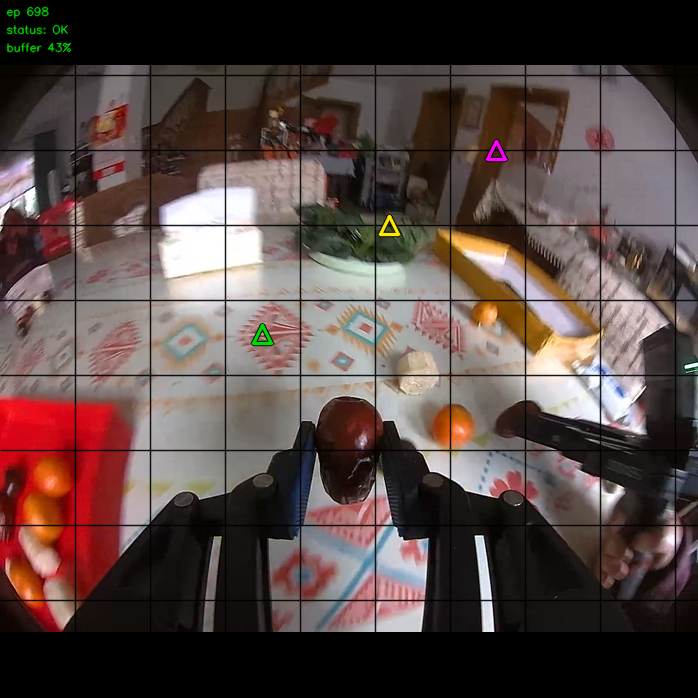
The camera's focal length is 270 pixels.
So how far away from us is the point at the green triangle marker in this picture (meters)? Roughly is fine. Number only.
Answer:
0.25
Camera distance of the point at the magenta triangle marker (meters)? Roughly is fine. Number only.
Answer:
1.79
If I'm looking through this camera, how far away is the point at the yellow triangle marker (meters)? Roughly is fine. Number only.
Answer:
0.36
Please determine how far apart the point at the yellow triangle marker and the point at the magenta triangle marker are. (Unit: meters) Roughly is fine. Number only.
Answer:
2.79
